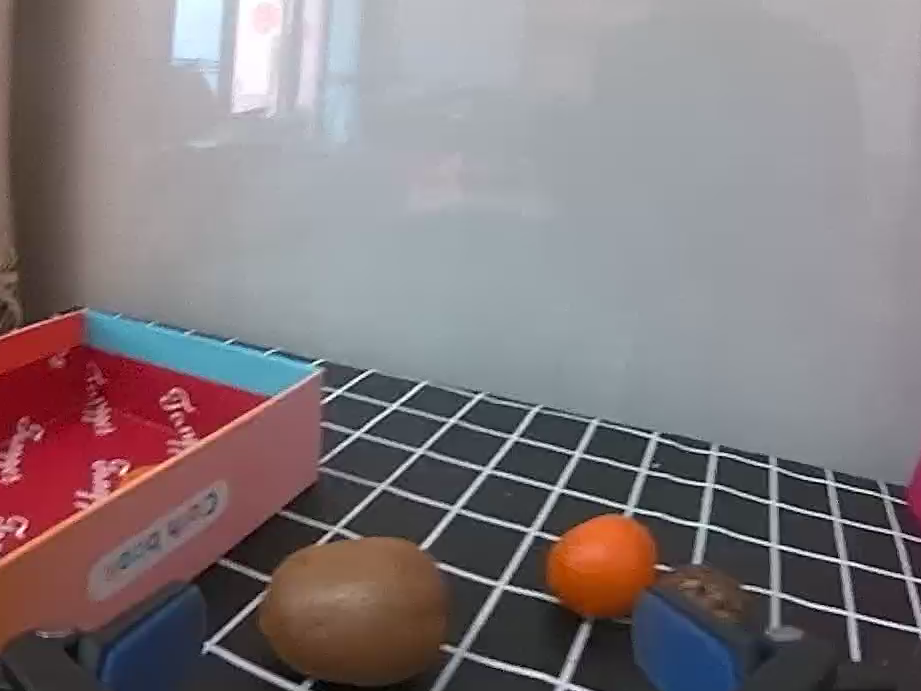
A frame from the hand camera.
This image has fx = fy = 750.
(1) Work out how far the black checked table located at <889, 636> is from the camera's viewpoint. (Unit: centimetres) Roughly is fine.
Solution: 28
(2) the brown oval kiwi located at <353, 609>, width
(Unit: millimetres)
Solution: 64
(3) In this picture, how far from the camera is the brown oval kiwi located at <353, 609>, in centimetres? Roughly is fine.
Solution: 23
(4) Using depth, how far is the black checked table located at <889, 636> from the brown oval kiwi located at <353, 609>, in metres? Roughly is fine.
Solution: 0.24
